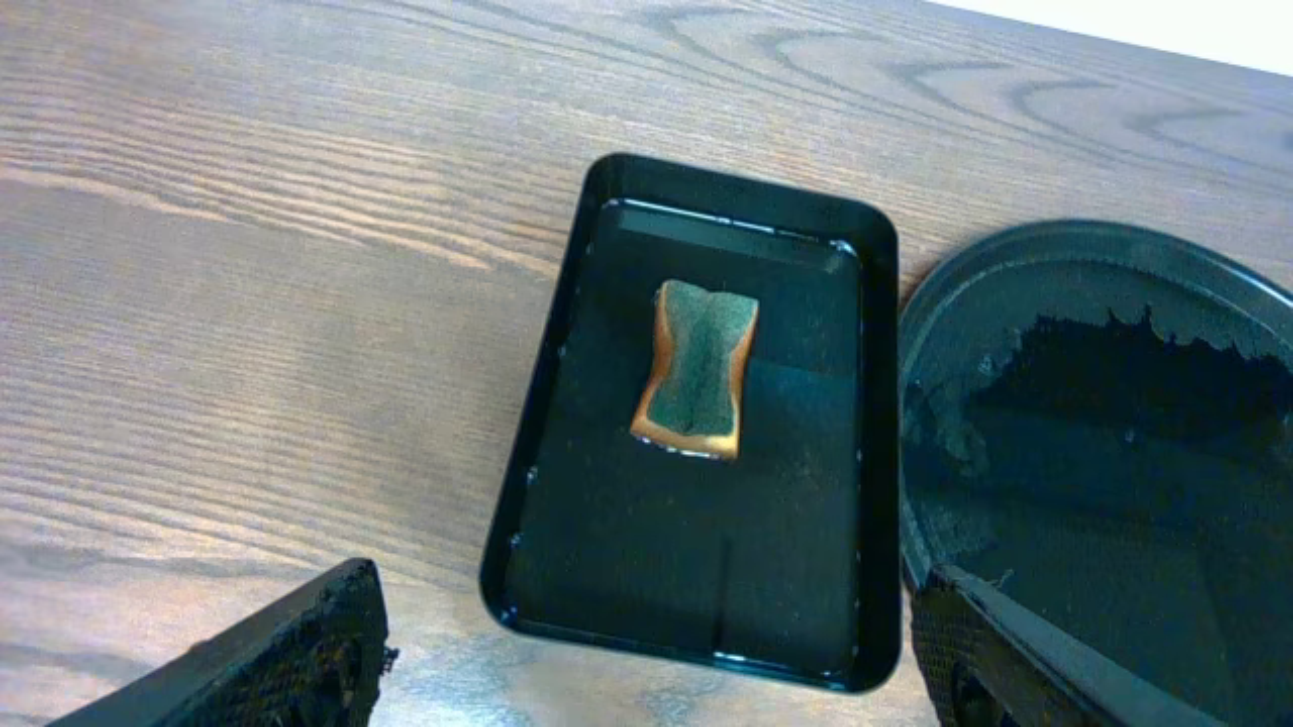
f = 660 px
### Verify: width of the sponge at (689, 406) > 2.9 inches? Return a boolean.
false

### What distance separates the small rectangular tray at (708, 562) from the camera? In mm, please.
327 millimeters

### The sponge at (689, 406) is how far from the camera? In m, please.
0.332 meters

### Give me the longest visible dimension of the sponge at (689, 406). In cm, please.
8.9 centimeters

